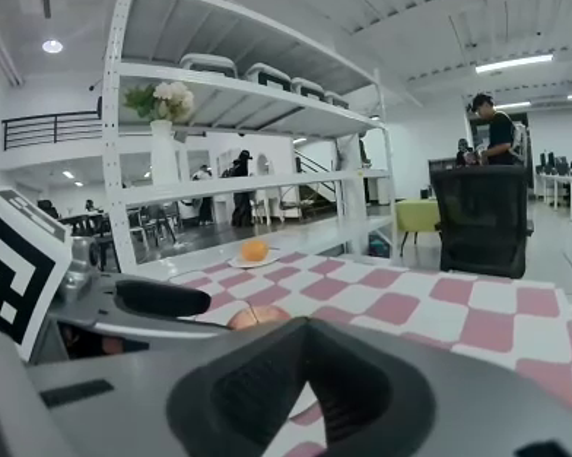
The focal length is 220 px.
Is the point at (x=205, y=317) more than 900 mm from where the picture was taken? Nope.
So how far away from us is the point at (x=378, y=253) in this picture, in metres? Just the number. 2.176
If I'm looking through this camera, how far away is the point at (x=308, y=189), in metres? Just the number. 4.179
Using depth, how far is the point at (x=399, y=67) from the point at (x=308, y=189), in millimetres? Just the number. 2786
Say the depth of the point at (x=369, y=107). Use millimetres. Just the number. 4014
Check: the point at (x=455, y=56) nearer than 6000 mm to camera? Yep.
